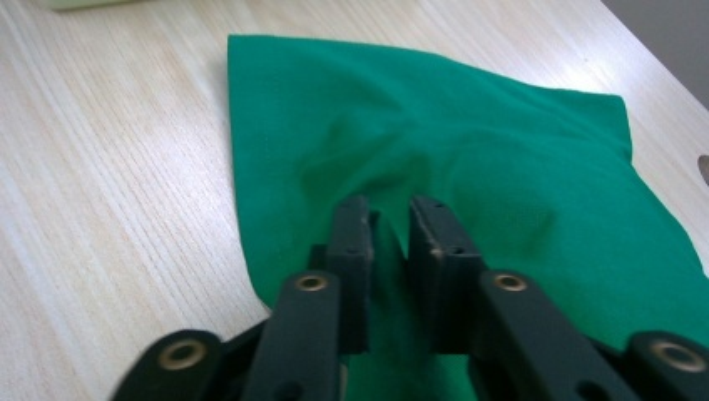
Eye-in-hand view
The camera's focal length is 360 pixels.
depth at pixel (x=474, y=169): 177 mm.
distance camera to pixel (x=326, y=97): 174 mm.
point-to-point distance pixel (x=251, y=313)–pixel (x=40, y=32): 143 mm.
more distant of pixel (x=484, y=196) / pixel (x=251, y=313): Pixel (x=484, y=196).
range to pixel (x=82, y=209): 126 mm.
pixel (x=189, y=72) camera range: 164 mm.
